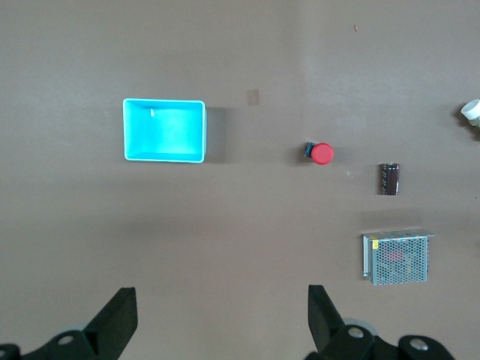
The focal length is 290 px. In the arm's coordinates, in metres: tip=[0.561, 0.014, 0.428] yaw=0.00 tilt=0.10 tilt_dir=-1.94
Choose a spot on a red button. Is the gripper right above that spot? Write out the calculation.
Red button: at (322, 151)
Where the gripper would land: (245, 174)
Gap right in the image ≈ 0.139 m
Gap up in the image ≈ 0.051 m
Image right, in the arm's axes = (cos(yaw), sin(yaw)) = (cos(0.00), sin(0.00)) = (1.000, 0.000)
Image up, in the arm's axes = (-sin(yaw), cos(yaw)) = (0.000, 1.000)
Move = gap right × image right + gap up × image up = 0.139 × (1.000, 0.000) + 0.051 × (0.000, 1.000) = (0.139, 0.051) m
Goal = tip + move = (0.561, 0.014) + (0.139, 0.051) = (0.700, 0.065) m
Length of the move = √(0.139² + 0.051²) = 0.148 m
Lined up (within 0.02 m)? 0.148 ≥ 0.02, so no
